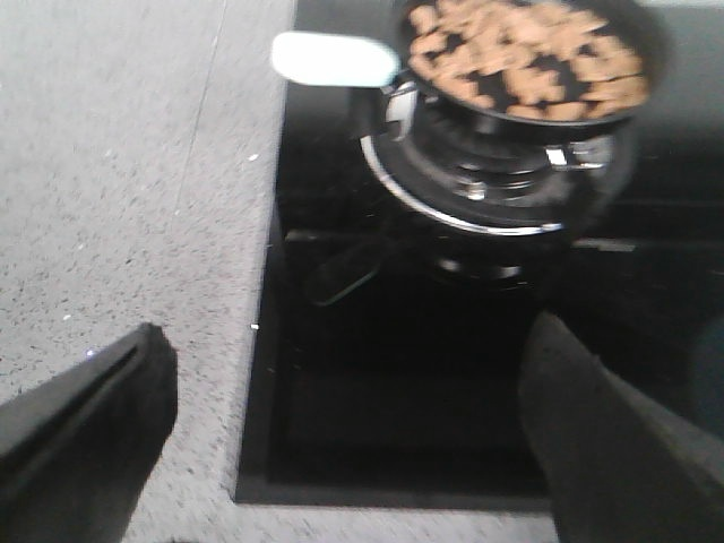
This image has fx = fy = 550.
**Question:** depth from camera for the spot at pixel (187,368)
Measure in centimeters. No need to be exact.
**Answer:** It's 30 cm away.

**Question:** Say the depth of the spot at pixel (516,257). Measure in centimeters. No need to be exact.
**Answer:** Estimated at 34 cm.

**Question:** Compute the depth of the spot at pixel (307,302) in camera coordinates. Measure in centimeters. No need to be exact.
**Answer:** The spot at pixel (307,302) sits about 32 cm away.

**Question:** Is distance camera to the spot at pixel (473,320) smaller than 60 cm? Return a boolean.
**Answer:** true

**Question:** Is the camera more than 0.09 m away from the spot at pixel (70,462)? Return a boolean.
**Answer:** false

